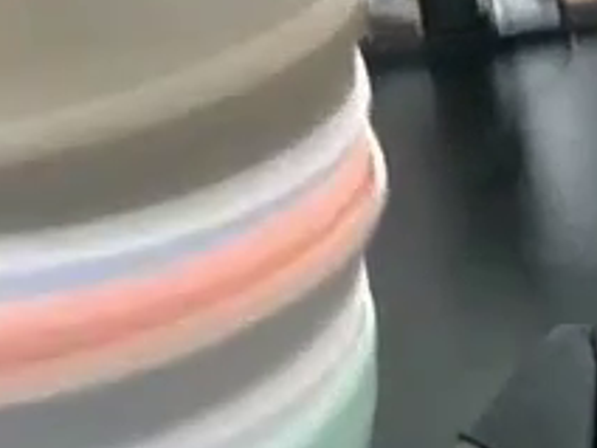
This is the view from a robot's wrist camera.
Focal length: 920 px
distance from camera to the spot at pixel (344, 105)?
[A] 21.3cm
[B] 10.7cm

[A] 21.3cm

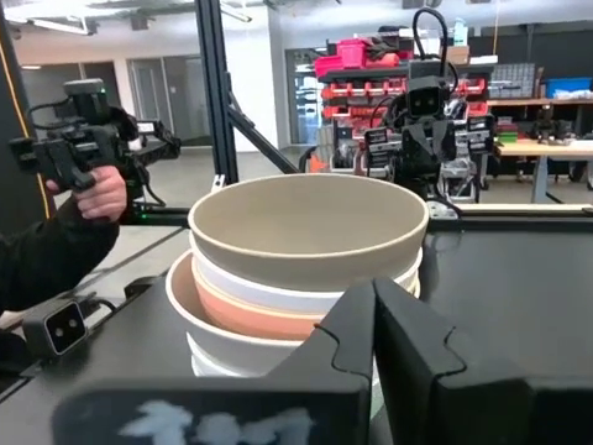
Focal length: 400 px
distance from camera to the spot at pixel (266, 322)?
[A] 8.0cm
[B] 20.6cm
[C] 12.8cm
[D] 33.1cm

[B] 20.6cm

